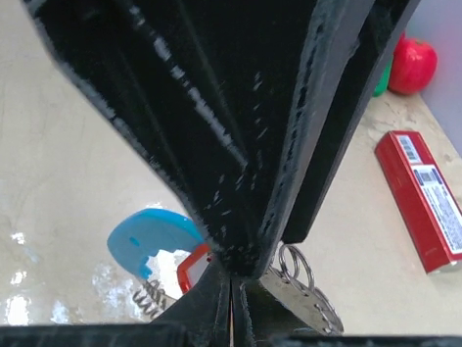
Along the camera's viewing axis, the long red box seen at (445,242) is 43.2 cm out.
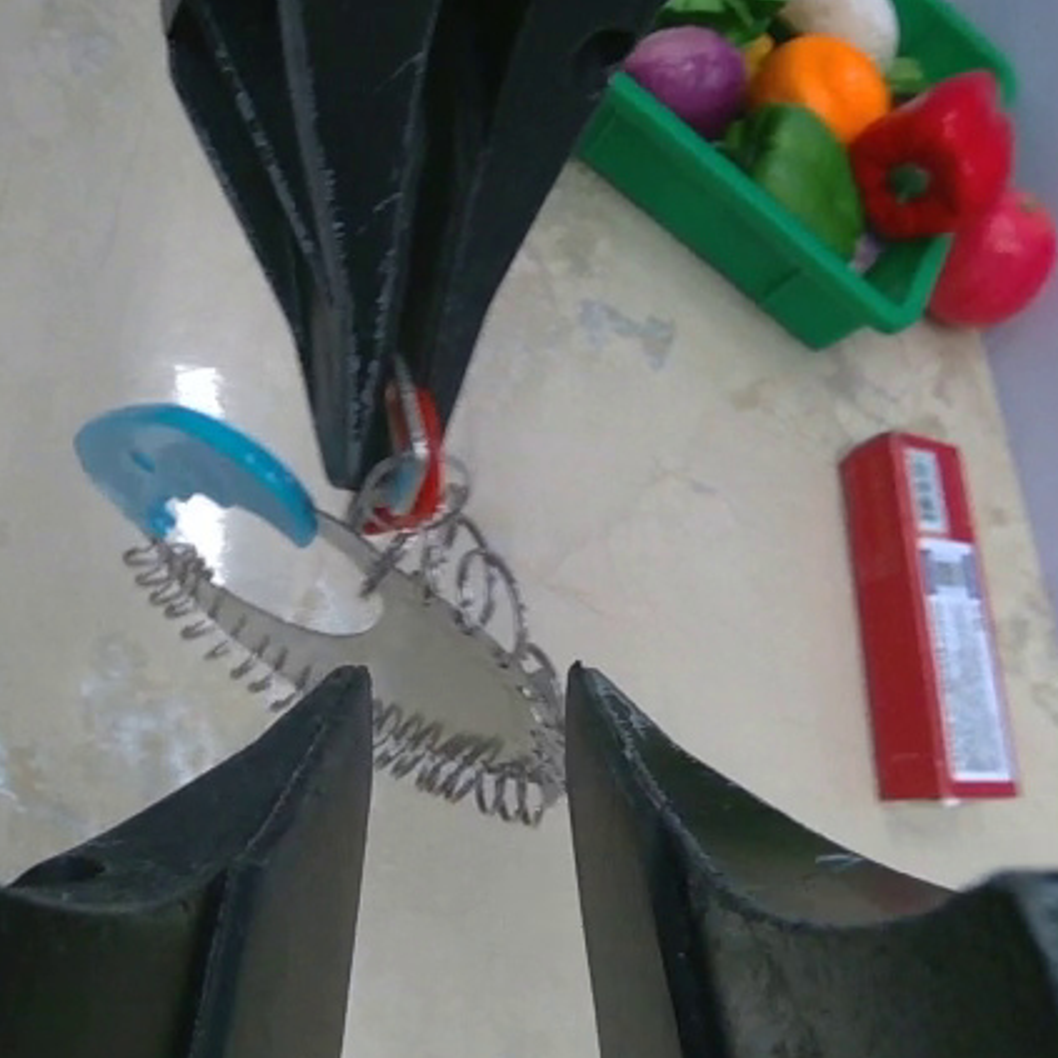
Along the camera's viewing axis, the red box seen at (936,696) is 46.9 cm out.
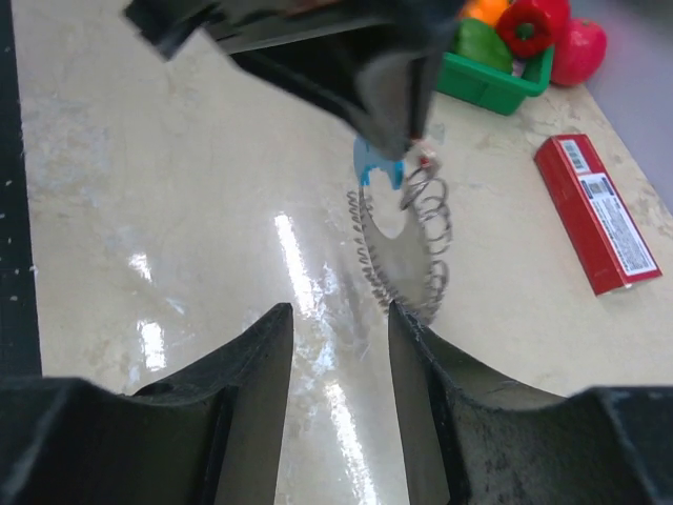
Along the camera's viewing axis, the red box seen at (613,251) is 42.5 cm out.
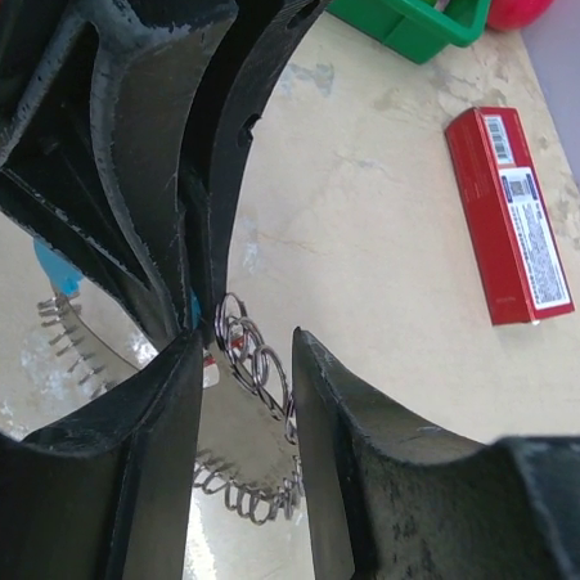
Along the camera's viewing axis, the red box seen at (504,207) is 41.6 cm out.
